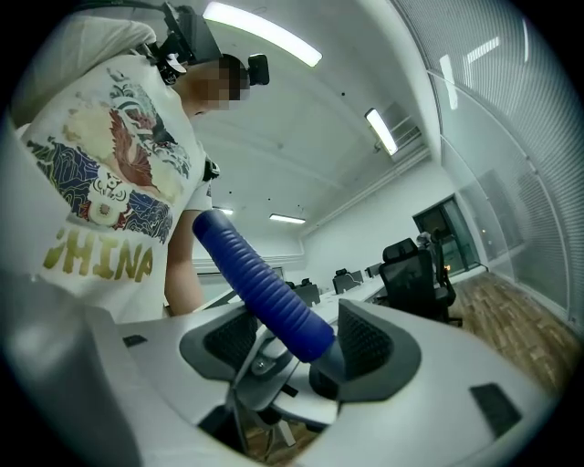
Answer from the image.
> What's the camera-distance offset of point (271, 233) beyond point (244, 198)? Reply in plain English.
About 1.47 metres.
> How far does the camera sit from point (286, 161)? Reply in plain English.
I'd estimate 2.86 metres.
> Find the distance between point (402, 306) and the camera. Reply in plain English.
I'd estimate 1.03 metres.
> Please report the distance between the lens and point (314, 194). Reply in plain English.
Roughly 4.18 metres from the viewpoint.
> Along the viewing direction, how far away is point (341, 281)? Reply in plain English.
About 1.98 metres.
> What's the length of the vector from point (286, 161) to point (411, 180)? Reply in plain English.
Looks like 3.15 metres.
